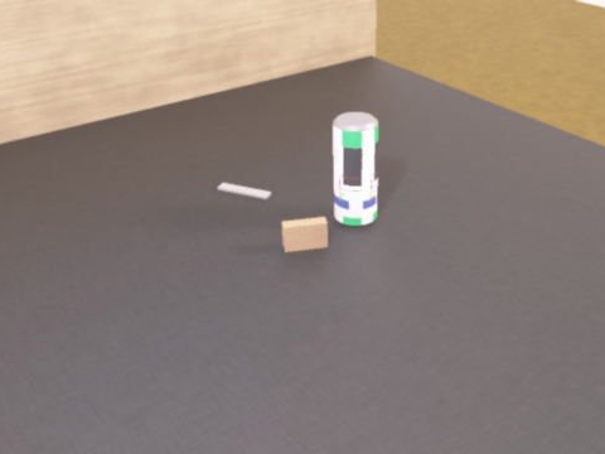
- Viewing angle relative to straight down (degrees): 60
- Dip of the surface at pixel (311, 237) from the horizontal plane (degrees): 90
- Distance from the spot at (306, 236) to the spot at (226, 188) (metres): 0.194
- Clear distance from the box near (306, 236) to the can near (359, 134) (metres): 0.041
